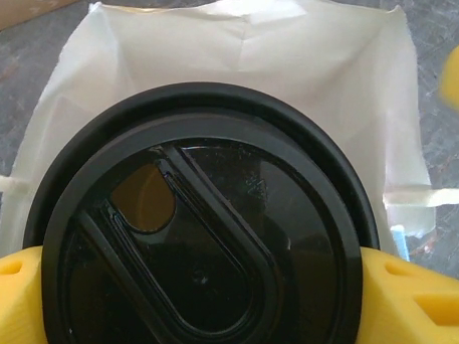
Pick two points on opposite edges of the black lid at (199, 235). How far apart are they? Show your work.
Physical size ≈ 6.8 cm
Edges: (46, 235), (357, 235)
Size in the image = 357 - 46 = 311 px
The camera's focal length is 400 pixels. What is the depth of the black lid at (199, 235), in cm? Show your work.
Distance = focal length · physical size / size in the image = 400 · 6.8 / 311 = 8.7 cm
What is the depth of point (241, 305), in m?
0.087
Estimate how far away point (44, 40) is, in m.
0.433
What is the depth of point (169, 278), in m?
0.089
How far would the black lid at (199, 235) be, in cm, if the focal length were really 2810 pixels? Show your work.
Distance = focal length · physical size / size in the image = 2810 · 6.8 / 311 = 61.4 cm
